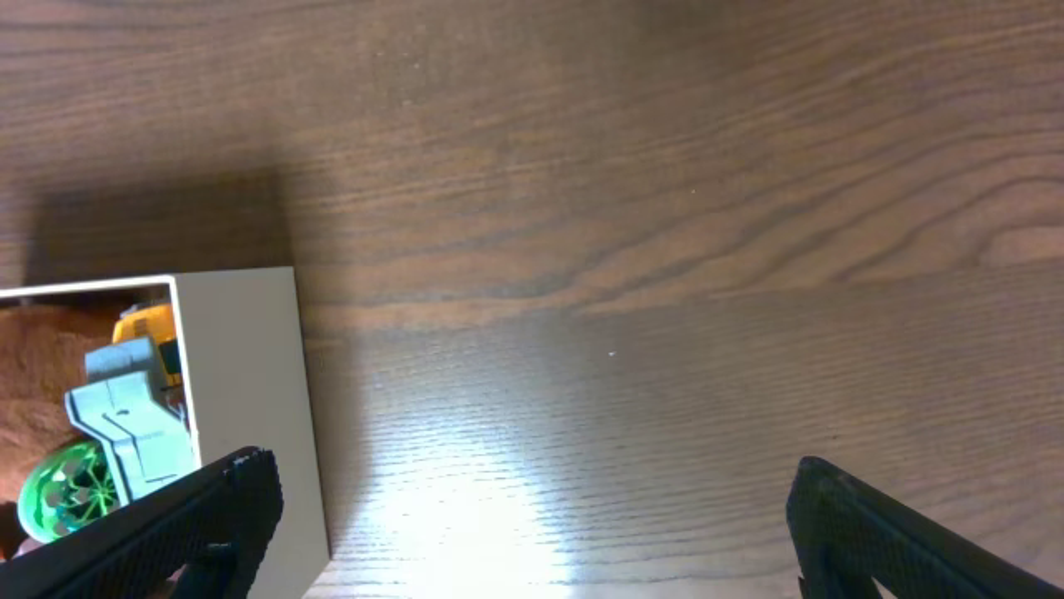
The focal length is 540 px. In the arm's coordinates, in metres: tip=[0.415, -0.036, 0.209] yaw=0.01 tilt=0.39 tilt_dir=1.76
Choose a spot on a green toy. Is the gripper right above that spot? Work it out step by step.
Green toy: at (68, 498)
Where the gripper would land: (557, 342)
Gap right in the image: about -0.237 m
Gap up in the image: about -0.074 m
Image right, in the arm's axes = (cos(yaw), sin(yaw)) = (cos(0.01), sin(0.01)) = (1.000, 0.010)
Image up, in the arm's axes = (-sin(yaw), cos(yaw)) = (-0.010, 1.000)
Move = gap right * image right + gap up * image up = -0.237 * (1.000, 0.010) + (-0.074) * (-0.010, 1.000) = (-0.236, -0.076) m
Target = tip + move = (0.415, -0.036) + (-0.236, -0.076) = (0.179, -0.112) m
Length of the move = sqrt((-0.236)^2 + (-0.076)^2) = 0.248 m
Lined up (within 0.02 m)? 0.248 >= 0.02, so no
